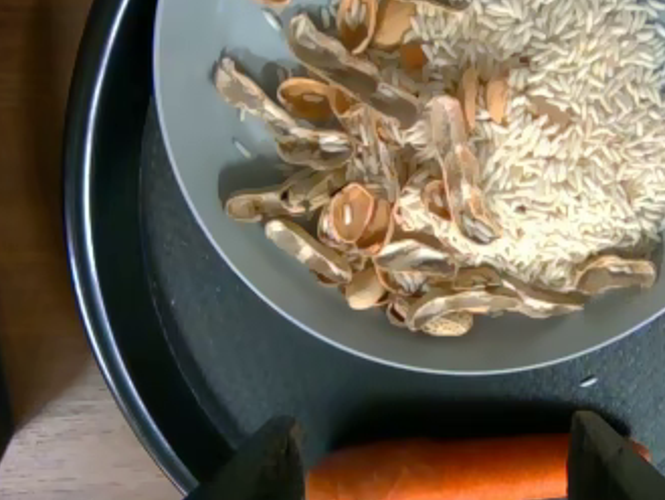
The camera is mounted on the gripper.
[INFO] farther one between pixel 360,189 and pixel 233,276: pixel 233,276
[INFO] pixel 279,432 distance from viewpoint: 90 mm
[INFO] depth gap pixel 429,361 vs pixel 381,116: 47 mm
